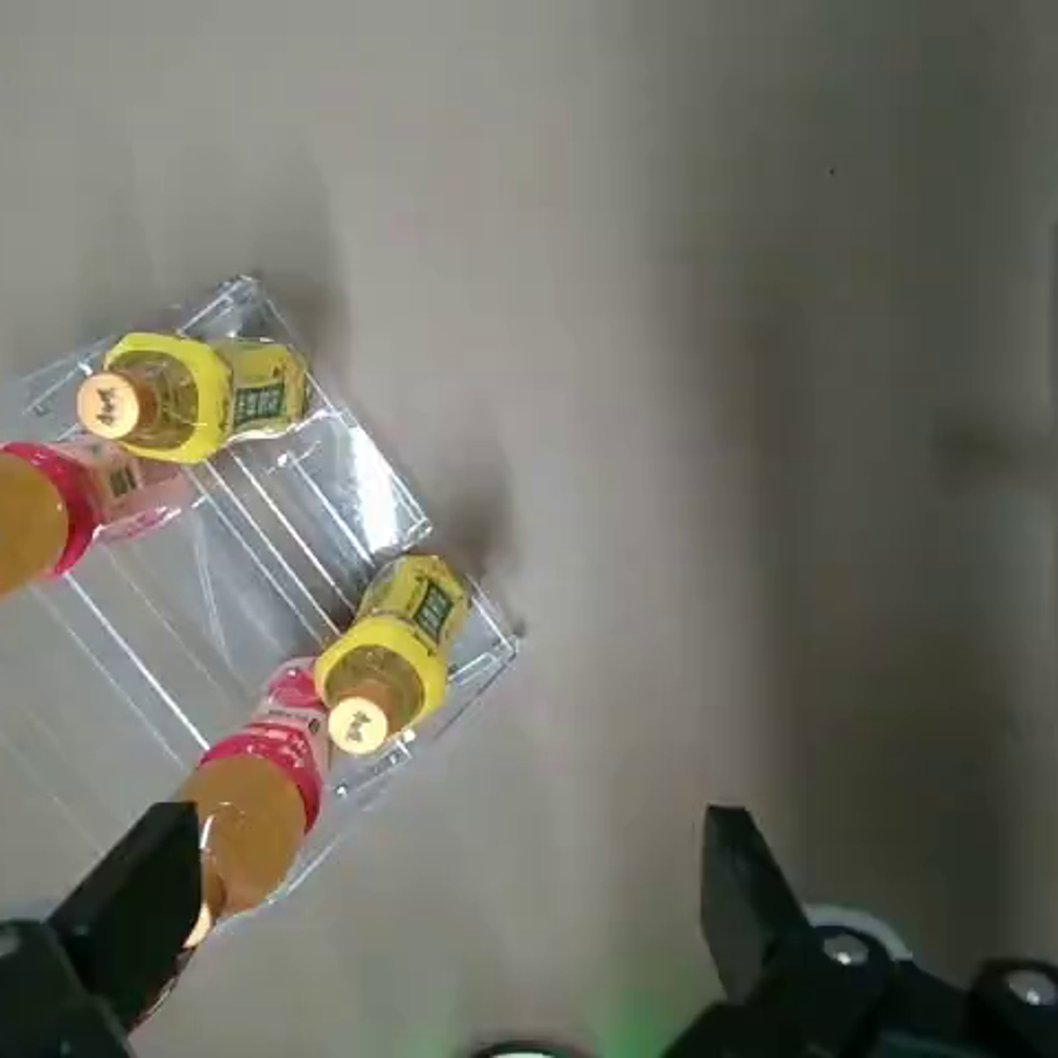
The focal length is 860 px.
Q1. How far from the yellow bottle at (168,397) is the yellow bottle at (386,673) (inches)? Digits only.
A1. 7

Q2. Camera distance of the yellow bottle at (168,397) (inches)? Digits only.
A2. 16

